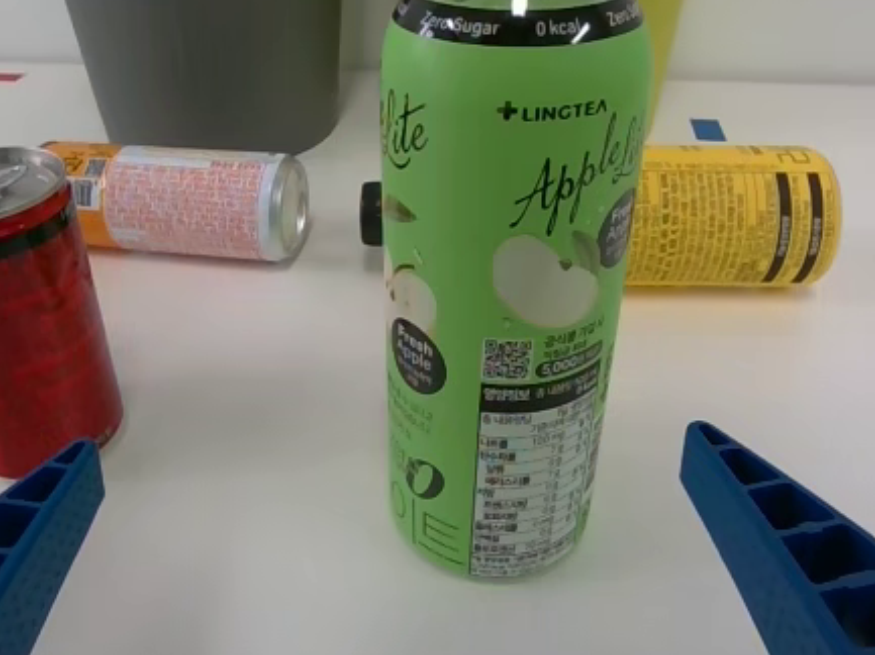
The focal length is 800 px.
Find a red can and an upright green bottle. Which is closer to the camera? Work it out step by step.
Red can: pixel (9, 314), depth ≈ 23.6 cm
Upright green bottle: pixel (502, 243), depth ≈ 17.4 cm
Comparison: 17.4 < 23.6
Closer to the camera: upright green bottle
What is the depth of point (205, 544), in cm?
25.1
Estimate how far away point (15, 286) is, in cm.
23.4
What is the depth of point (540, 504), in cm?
21.7
